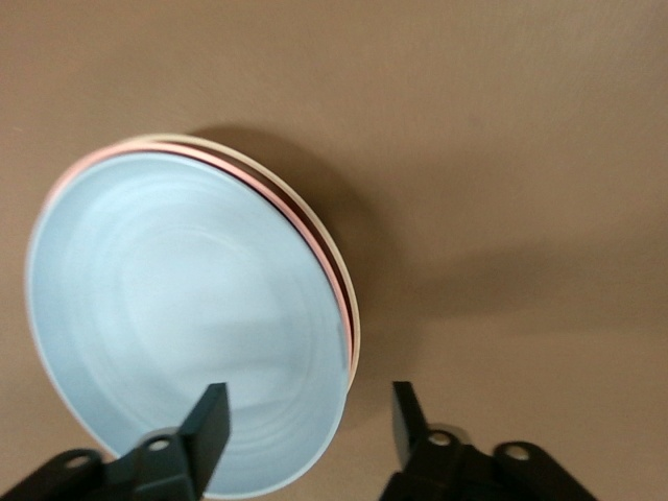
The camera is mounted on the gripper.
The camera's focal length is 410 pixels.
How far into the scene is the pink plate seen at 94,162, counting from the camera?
I'd estimate 18.9 cm.
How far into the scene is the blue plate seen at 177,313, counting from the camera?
I'd estimate 24.1 cm.
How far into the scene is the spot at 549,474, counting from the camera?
I'd estimate 9.5 cm.
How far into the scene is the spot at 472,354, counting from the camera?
I'd estimate 22.5 cm.
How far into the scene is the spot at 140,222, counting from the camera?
I'd estimate 22.3 cm.
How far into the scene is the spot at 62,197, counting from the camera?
I'd estimate 20.1 cm.
